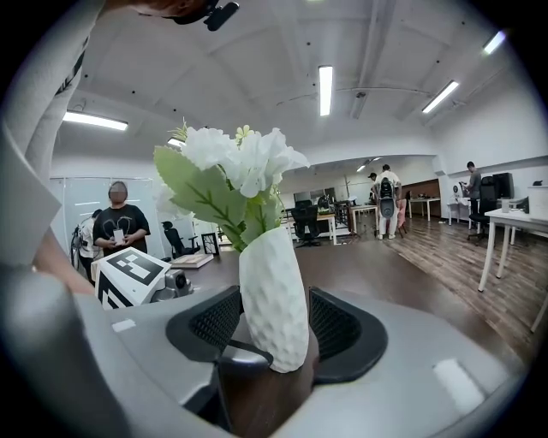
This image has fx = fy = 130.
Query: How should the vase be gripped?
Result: Gently, around its sides, keeping it upright
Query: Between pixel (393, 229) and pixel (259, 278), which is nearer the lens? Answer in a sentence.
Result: Pixel (259, 278) is the nearer one.
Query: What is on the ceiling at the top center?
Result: A long, lit light fixture
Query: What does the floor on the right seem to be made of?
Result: It seems to be made of wood or wood-look planks.
